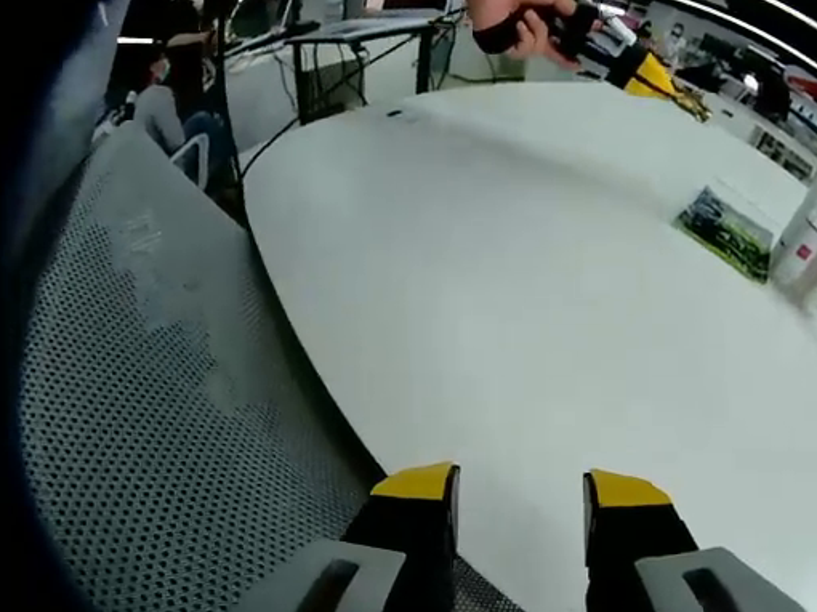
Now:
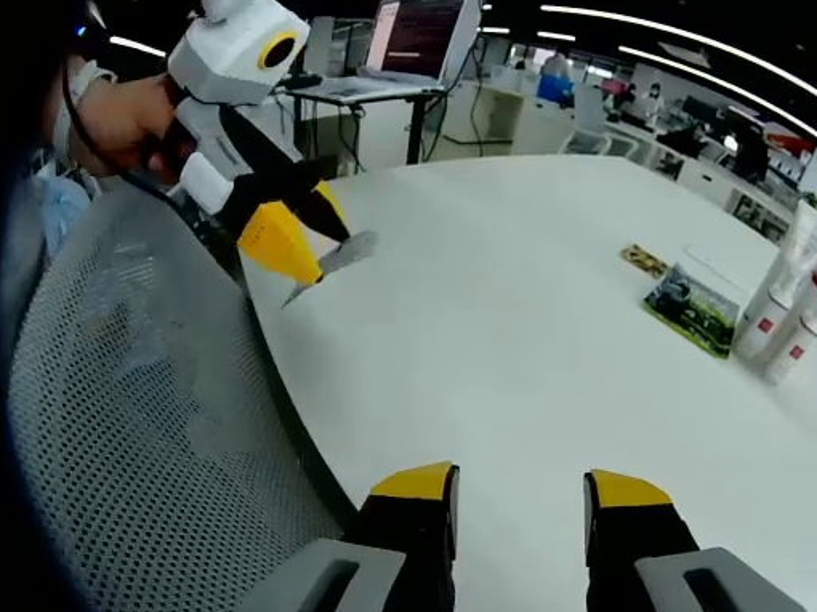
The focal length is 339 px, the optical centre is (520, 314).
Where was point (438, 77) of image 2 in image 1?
[444, 9]
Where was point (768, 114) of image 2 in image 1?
[789, 57]
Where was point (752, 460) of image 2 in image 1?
[794, 395]
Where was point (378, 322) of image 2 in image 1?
[391, 242]
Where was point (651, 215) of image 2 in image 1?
[676, 140]
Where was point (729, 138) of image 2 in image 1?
[749, 77]
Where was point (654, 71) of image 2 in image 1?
[671, 9]
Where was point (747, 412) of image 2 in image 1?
[787, 343]
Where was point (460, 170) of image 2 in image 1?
[473, 96]
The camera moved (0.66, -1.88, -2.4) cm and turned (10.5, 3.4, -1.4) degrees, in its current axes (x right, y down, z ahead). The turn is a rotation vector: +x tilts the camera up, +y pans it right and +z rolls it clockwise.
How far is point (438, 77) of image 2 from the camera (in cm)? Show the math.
Same point in image 1: (444, 9)
Lens distortion: too large to triangulate
Depth by eye ≈ 58.5 cm
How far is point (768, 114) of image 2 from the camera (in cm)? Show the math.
Same point in image 1: (789, 57)
Lens distortion: too large to triangulate
Depth by eye ≈ 377.2 cm
